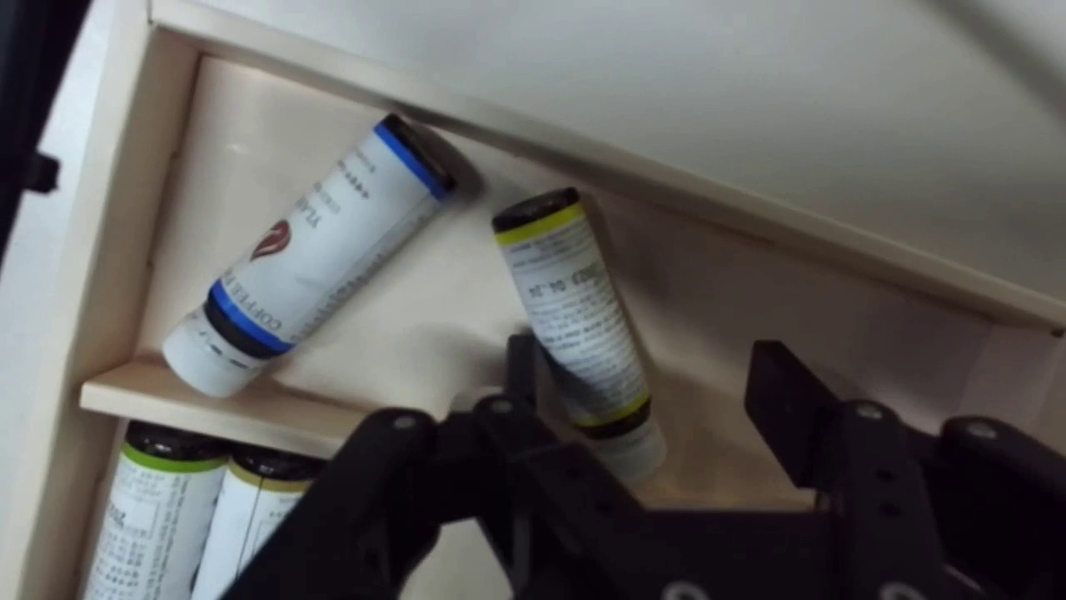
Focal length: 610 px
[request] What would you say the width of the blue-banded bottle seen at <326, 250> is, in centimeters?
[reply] 2.4 cm wide.
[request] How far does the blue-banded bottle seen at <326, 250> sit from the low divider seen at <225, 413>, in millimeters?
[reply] Approximately 46 mm.
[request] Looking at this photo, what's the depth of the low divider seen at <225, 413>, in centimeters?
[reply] Looks like 14.4 cm.
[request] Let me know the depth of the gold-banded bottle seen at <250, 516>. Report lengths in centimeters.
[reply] Somewhere near 15.0 cm.
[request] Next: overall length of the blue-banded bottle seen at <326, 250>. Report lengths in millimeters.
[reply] It's about 79 mm long.
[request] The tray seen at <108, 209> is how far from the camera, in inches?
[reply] Depth: 5.1 in.
